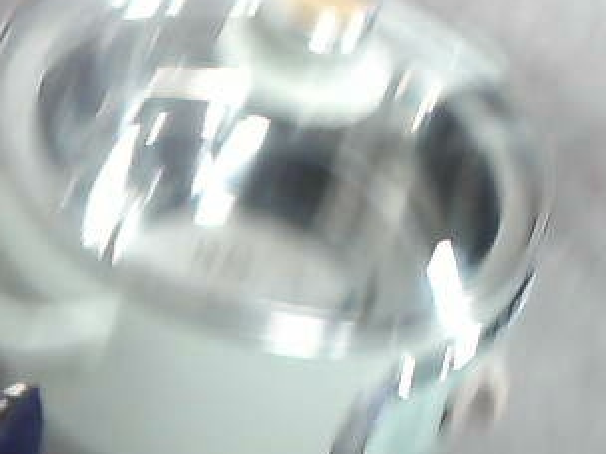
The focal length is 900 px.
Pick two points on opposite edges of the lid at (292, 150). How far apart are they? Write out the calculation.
Physical size: about 23.0 cm
Edges: (2, 31), (533, 249)
Size in pixels = sqrt((533 - 2)^2 + (249 - 31)^2) = 574 px
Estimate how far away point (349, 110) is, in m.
0.366
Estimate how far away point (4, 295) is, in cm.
33.8
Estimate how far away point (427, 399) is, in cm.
35.8
